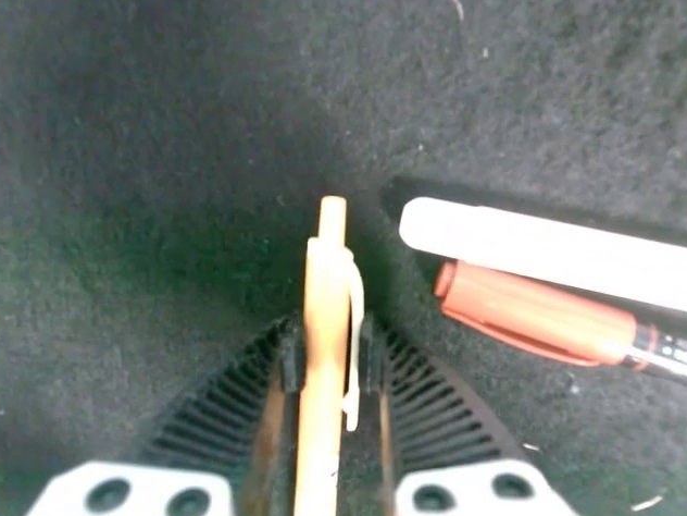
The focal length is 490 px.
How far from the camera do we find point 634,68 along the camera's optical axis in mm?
100

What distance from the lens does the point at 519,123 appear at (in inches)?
4.22

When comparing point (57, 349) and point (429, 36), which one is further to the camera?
point (57, 349)

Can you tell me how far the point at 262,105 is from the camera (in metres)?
0.117

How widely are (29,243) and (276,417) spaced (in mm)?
89

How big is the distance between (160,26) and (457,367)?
11.0 centimetres

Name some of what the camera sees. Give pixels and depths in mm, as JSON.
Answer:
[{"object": "orange-red marker", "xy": [534, 316], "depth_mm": 110}, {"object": "yellow-orange pen", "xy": [324, 314], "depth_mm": 121}, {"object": "white marker", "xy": [550, 247], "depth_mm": 108}]

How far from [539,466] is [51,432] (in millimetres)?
147

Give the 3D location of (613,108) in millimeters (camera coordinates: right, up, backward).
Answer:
(57, 32, -103)

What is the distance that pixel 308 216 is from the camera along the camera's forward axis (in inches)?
4.81

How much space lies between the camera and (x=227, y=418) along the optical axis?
0.307 ft

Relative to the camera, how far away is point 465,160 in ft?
0.366

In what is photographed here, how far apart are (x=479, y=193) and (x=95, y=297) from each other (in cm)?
10.9

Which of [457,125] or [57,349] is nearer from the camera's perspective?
[457,125]

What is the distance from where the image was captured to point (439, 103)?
109mm

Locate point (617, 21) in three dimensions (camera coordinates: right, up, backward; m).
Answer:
(0.056, 0.048, -0.098)

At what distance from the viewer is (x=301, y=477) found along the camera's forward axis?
5.32 inches
